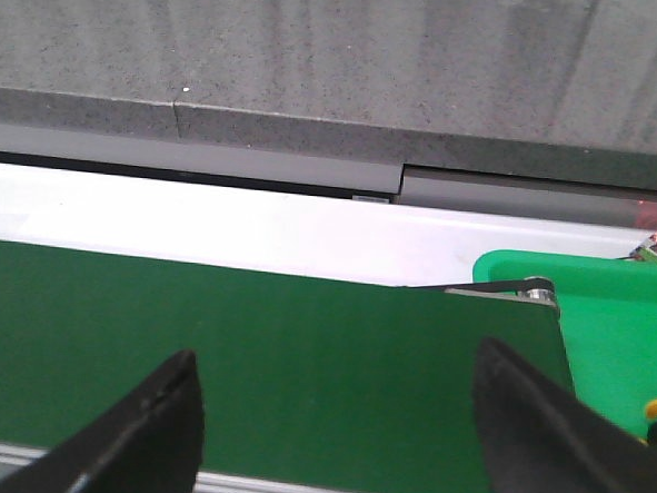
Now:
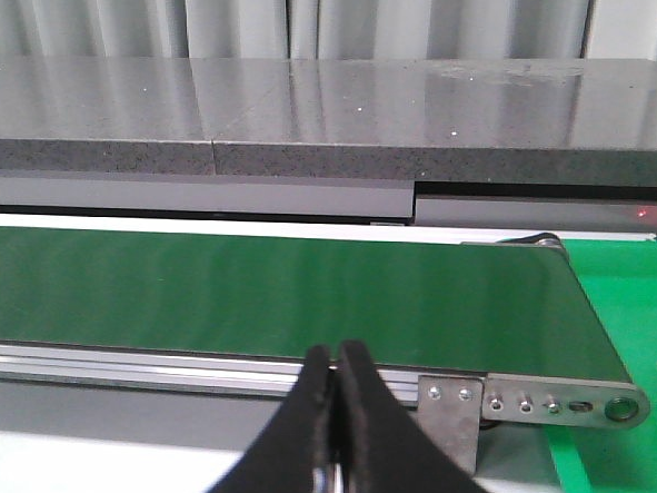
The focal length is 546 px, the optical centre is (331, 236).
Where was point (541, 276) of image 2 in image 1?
[529, 351]
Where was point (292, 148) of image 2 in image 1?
[268, 119]
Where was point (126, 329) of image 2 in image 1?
[73, 425]
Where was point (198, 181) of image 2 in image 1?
[160, 141]
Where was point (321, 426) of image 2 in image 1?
on the gripper
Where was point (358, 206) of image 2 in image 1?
[340, 179]
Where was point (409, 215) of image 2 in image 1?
[395, 191]
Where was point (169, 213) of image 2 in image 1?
[129, 169]
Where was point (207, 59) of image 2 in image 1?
out of view
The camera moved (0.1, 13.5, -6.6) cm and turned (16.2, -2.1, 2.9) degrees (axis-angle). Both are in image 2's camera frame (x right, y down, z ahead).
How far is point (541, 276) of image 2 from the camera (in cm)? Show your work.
In image 1: (529, 351)
Lens distortion: small
Without the rotation = (529, 351) rotated by (-16.2, 2.1, -2.9) degrees = (585, 518)
Disparity in y = 518 - 276 = 242 px
Pixels from centre = 518 - 236 = 282 px
Depth = (focal length * move down - pixels from centre * move ahead) / disparity = (546 * 13.5 - 282 * (-6.6)) / 242 = (7371 - (-1861.2)) / 242 = 9232.2 / 242 = 38.1 cm
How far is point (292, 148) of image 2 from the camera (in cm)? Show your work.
In image 1: (268, 119)
Lens distortion: small
Without the rotation = (268, 119) rotated by (-16.2, 2.1, -2.9) degrees = (287, 278)
Disparity in y = 278 - 148 = 130 px
Pixels from centre = 278 - 236 = 42 px
Depth = (focal length * move down - pixels from centre * move ahead) / disparity = (546 * 13.5 - 42 * (-6.6)) / 130 = (7371 - (-277.2)) / 130 = 7648.2 / 130 = 58.8 cm
